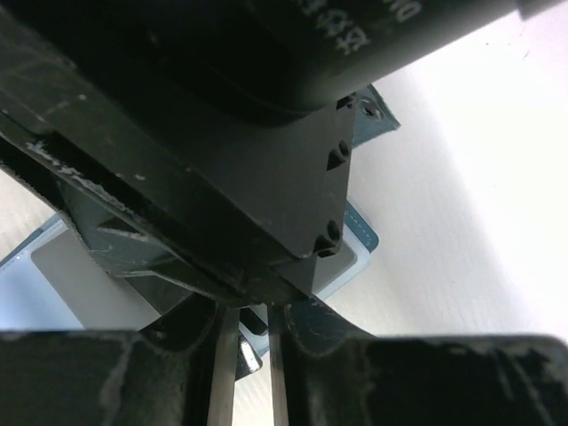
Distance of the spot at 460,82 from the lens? Maybe 18.6cm.
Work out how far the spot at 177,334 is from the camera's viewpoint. That's 7.4cm.
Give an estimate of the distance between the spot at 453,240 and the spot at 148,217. I get 16.6cm.
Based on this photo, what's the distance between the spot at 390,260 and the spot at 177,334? It's about 12.9cm.
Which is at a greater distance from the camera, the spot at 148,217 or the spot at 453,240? The spot at 453,240.
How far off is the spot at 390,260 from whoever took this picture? The depth is 18.2cm.
